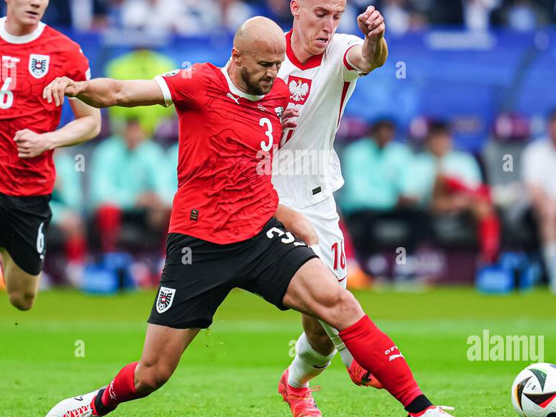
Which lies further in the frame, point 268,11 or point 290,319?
point 268,11

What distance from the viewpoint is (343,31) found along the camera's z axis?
708 inches

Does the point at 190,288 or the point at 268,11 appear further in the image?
the point at 268,11

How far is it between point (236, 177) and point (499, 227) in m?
11.5

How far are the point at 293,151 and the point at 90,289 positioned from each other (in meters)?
10.2

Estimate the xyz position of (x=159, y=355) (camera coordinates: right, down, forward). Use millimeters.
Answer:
(-617, 764, 7335)

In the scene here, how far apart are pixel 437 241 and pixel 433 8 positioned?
3.48m

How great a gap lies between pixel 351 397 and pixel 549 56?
10.2 m

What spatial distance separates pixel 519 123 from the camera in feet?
60.9

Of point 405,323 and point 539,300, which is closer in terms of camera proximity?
point 405,323

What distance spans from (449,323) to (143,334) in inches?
123

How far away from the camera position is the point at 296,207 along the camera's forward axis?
8.24 m

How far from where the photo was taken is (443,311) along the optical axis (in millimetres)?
15333

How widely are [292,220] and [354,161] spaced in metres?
10.7

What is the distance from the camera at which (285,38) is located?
8.06 m

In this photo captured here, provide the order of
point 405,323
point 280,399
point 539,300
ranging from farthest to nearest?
point 539,300 → point 405,323 → point 280,399

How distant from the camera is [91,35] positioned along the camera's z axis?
1829 centimetres

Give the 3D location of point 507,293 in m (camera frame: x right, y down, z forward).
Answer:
(2.90, 1.08, 17.74)

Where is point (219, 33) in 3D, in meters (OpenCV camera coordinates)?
(-0.77, -2.31, 18.49)

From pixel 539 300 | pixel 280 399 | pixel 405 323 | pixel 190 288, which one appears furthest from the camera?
pixel 539 300

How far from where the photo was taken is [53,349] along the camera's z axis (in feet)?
39.9

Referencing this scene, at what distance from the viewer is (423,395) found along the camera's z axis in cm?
732

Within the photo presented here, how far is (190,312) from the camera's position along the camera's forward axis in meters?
7.31
